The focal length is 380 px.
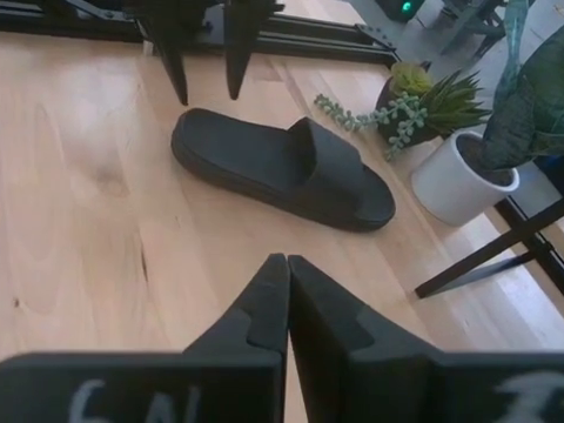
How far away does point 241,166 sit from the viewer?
1.170 feet

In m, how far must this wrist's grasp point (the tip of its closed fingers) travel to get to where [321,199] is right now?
0.26

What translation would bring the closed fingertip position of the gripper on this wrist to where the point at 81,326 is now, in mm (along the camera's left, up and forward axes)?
(140, -60, 140)

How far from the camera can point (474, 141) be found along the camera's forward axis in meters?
0.47

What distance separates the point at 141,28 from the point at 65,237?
0.28 meters

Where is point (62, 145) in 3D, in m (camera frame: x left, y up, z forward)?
(0.194, 0.059, 0.322)

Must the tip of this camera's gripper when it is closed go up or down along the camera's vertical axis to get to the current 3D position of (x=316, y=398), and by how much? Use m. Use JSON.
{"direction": "down", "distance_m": 0.020}

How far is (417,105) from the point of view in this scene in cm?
47.9

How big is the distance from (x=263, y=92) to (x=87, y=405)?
1.589ft

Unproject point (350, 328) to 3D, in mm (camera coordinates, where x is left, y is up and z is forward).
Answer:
(-12, -20, 66)

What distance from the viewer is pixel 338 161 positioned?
366 mm

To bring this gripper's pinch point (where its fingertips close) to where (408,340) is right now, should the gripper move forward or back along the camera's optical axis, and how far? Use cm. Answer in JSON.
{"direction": "back", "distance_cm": 4.6}

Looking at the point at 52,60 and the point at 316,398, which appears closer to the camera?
the point at 316,398

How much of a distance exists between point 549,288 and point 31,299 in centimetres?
55.9

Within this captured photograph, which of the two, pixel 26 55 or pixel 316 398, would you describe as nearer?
pixel 316 398

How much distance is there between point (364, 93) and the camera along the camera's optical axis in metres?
0.59

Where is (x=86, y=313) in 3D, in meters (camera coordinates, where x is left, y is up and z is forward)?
(0.136, -0.071, 0.255)

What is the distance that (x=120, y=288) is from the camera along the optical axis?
27.5cm

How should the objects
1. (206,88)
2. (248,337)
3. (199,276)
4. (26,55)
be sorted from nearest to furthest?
(248,337)
(199,276)
(26,55)
(206,88)

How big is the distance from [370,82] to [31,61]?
18.45 inches

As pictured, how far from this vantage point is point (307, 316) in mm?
82

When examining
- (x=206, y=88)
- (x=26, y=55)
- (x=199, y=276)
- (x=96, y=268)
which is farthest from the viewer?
(x=206, y=88)

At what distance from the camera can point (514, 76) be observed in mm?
378

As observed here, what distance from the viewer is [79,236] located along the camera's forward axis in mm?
283

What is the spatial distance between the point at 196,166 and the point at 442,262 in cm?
29.3

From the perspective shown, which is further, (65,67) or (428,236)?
(428,236)

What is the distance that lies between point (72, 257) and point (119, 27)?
28.8cm
